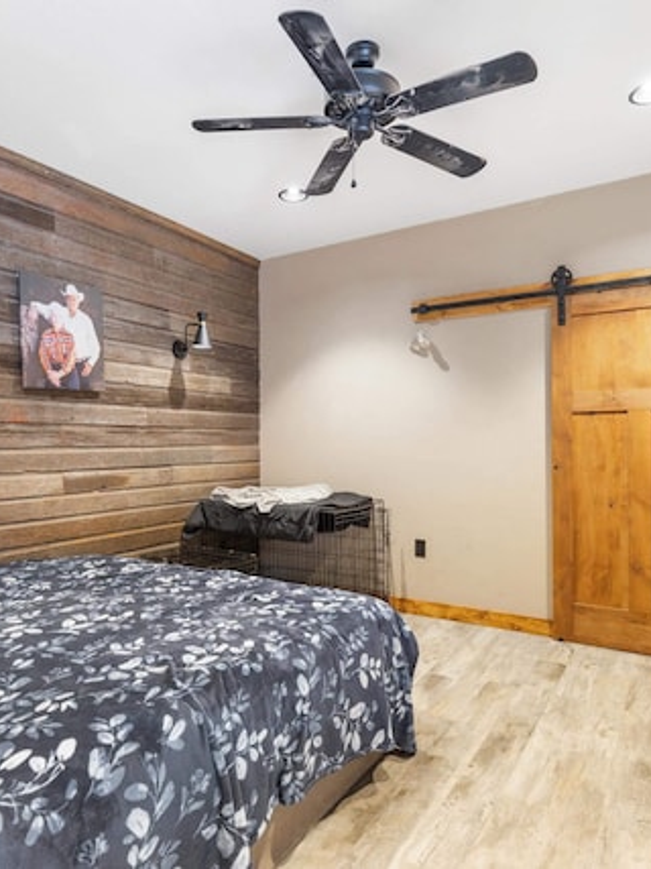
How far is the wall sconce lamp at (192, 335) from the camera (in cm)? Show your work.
Endpoints: (204, 311), (177, 359)
Physical size ~ 35.3 cm
Size in the image = sqrt((204 - 177)**2 + (359 - 311)**2) = 55 px
Focal length ~ 610 px
Depth = focal length * physical size / size in the image = 610 * 35.3 / 55 = 391.5 cm
